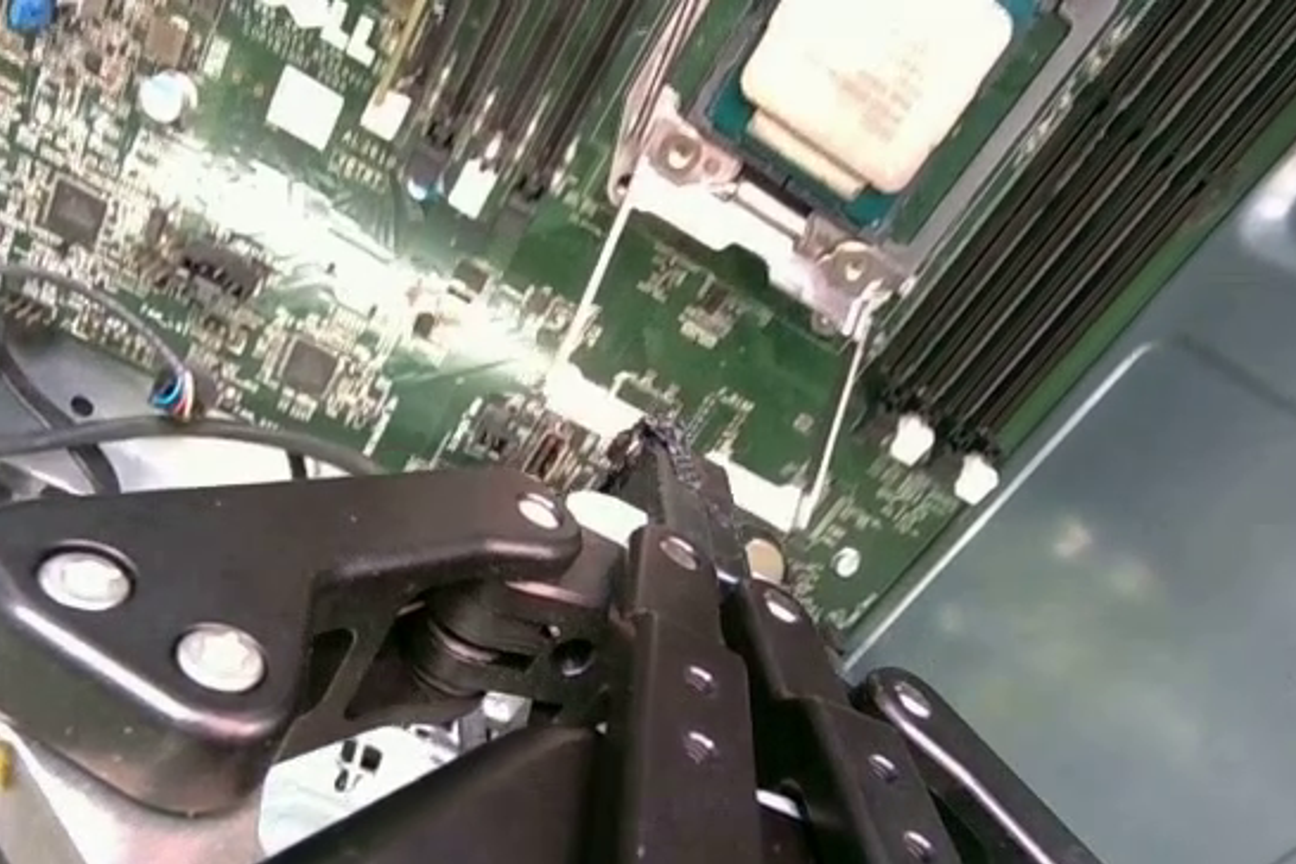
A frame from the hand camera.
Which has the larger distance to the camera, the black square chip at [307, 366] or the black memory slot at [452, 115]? the black square chip
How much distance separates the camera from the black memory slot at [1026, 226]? around 21.1 centimetres
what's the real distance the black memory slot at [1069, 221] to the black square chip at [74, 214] around 22.1 centimetres
